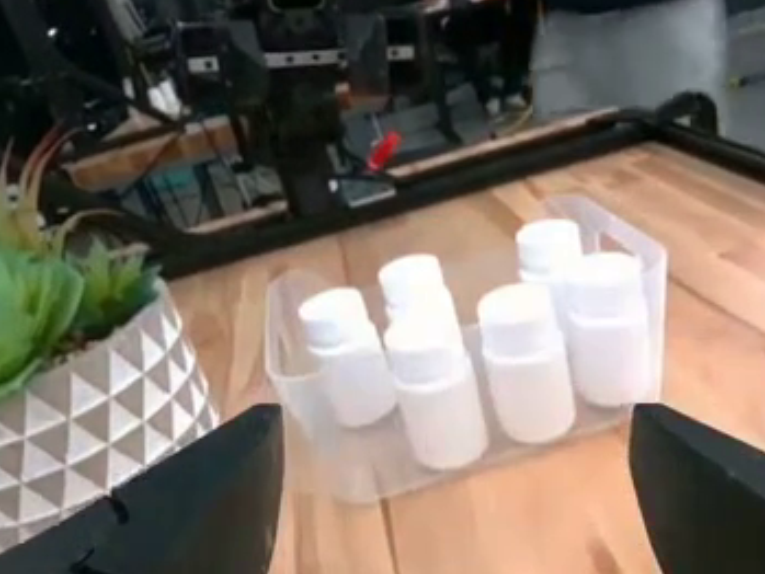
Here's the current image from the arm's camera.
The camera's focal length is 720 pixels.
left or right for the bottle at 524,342 right
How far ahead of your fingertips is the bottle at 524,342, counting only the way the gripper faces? 0.186 meters
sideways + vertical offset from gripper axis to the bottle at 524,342 right by 0.039 meters, down by 0.059 meters
